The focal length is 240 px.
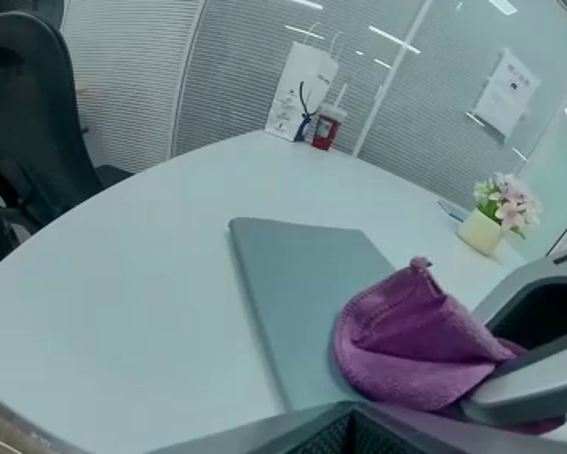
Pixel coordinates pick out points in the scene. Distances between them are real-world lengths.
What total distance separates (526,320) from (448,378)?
0.253 ft

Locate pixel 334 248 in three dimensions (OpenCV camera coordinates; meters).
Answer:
(0.048, 0.020, 0.228)

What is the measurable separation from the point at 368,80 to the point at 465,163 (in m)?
0.79

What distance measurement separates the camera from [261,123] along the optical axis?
57.66 inches

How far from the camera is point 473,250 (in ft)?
1.39

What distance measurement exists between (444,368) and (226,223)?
0.713 ft

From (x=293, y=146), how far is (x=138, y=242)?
59.6 centimetres

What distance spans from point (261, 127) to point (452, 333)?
1546 millimetres

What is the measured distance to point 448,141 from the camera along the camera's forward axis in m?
1.25

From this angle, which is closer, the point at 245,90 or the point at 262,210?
the point at 262,210

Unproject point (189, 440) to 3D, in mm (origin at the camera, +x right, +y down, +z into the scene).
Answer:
(-47, 86, 79)

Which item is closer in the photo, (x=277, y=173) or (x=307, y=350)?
(x=307, y=350)

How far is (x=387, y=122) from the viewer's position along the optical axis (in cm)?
130.4

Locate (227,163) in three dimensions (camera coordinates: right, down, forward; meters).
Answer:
(-0.091, -0.102, 0.404)

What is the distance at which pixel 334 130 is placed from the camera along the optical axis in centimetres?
79.1

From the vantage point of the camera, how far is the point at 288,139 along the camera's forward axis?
0.78 meters

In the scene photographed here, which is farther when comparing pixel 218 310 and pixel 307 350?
pixel 218 310

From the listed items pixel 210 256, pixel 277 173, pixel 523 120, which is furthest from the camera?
pixel 523 120

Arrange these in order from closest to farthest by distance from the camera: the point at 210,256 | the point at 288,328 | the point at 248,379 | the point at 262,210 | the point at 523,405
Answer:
the point at 523,405 → the point at 248,379 → the point at 288,328 → the point at 210,256 → the point at 262,210

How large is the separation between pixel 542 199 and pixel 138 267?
2343 mm

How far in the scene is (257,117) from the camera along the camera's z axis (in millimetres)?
1453

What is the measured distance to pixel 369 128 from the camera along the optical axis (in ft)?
4.41

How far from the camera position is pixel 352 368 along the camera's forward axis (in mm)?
105
